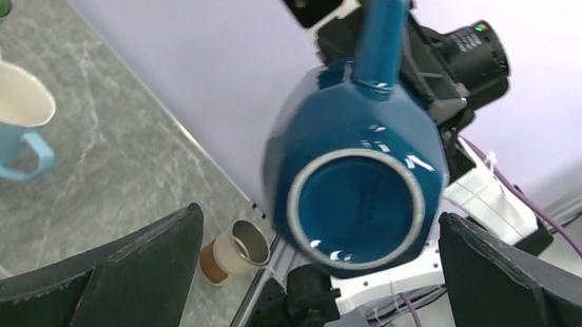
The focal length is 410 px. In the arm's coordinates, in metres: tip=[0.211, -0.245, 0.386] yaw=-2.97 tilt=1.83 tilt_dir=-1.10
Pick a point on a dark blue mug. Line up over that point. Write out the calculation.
Dark blue mug: at (354, 169)
Going straight down, the gripper lands at: (319, 218)
Offset right in the image ≈ -0.006 m, after correcting for the viewing angle (in raw pixels, the point is right of the landing spot)
Offset up in the image ≈ 0.001 m
Image right, in the arm's axes = (cos(yaw), sin(yaw)) = (cos(-2.97), sin(-2.97)) = (-0.985, -0.171)
Image up, in the arm's axes = (-sin(yaw), cos(yaw)) = (0.171, -0.985)
Move = offset right · image right + offset up · image up = -0.006 · (-0.985, -0.171) + 0.001 · (0.171, -0.985) = (0.006, 0.000) m
Goal = tip + move = (0.211, -0.245) + (0.006, 0.000) = (0.217, -0.245) m
Distance to move = √(0.006² + 0.000²) = 0.006 m
Already lined up (within 0.02 m)? 0.006 < 0.02, so yes
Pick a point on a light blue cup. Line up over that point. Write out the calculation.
Light blue cup: at (26, 102)
Going straight down, the gripper lands at: (319, 218)
Offset right in the image ≈ -0.171 m
Offset up in the image ≈ 0.272 m
Image right, in the arm's axes = (cos(yaw), sin(yaw)) = (cos(-2.97), sin(-2.97)) = (-0.985, -0.171)
Image up, in the arm's axes = (-sin(yaw), cos(yaw)) = (0.171, -0.985)
Move = offset right · image right + offset up · image up = -0.171 · (-0.985, -0.171) + 0.272 · (0.171, -0.985) = (0.215, -0.239) m
Goal = tip + move = (0.211, -0.245) + (0.215, -0.239) = (0.426, -0.484) m
Distance to move = √(0.215² + (-0.239)²) = 0.321 m
Already lined up (within 0.02 m)? 0.321 ≥ 0.02, so no
